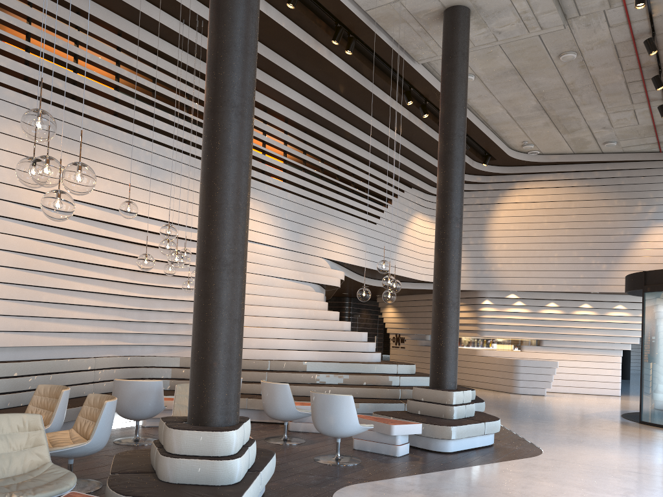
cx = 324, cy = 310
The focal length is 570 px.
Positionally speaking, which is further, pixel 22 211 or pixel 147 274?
pixel 147 274

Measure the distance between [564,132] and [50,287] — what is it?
11222 millimetres

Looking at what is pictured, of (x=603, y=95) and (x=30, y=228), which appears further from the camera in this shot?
(x=603, y=95)

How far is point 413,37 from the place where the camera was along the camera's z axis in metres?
8.79

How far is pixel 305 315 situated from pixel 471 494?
17.9 ft

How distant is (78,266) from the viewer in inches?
285

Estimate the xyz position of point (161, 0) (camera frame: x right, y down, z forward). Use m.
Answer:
(-2.11, -4.00, 7.37)

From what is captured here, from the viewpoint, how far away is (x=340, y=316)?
20974 millimetres

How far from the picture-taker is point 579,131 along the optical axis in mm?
12759

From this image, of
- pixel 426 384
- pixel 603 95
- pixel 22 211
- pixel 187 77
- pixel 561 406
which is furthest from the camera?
pixel 561 406

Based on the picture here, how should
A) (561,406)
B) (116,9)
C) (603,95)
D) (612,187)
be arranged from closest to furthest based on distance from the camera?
(116,9)
(603,95)
(561,406)
(612,187)

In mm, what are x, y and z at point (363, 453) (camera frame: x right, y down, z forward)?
(456, 1696, 6732)

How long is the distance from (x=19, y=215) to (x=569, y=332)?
1371 cm

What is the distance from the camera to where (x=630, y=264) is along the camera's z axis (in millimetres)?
14080

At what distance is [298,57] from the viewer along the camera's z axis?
911 centimetres

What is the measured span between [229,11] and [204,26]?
14.1 ft

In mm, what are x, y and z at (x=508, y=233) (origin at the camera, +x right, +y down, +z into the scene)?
(4881, -2045, 15165)

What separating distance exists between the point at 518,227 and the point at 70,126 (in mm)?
11593

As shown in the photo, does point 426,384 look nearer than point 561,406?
Yes

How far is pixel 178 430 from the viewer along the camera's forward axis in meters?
3.89

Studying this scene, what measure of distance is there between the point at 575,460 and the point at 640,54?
6.77 meters

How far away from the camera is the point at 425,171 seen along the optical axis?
14.3m

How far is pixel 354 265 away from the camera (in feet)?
40.8
